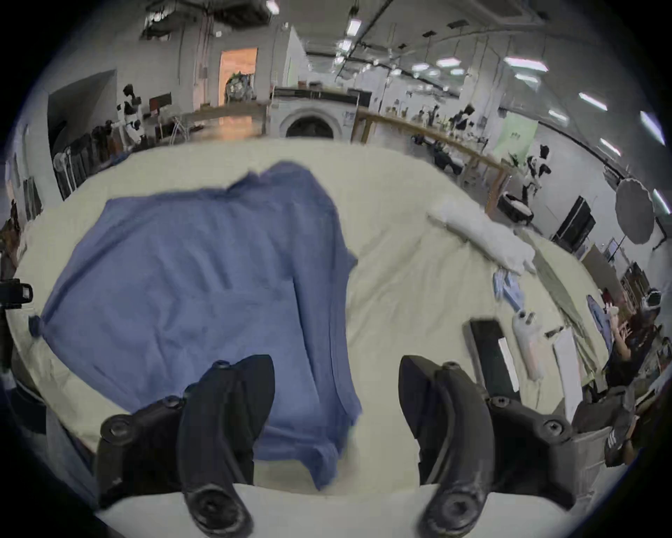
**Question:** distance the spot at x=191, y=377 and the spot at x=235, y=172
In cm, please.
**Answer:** 49.8 cm

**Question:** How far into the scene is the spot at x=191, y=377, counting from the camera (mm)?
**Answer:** 155 mm

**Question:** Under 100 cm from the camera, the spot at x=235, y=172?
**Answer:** Yes

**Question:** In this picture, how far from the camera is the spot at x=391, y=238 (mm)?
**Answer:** 352 mm

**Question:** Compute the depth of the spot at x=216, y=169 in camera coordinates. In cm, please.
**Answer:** 46.8 cm

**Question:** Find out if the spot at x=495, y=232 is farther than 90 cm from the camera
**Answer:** No

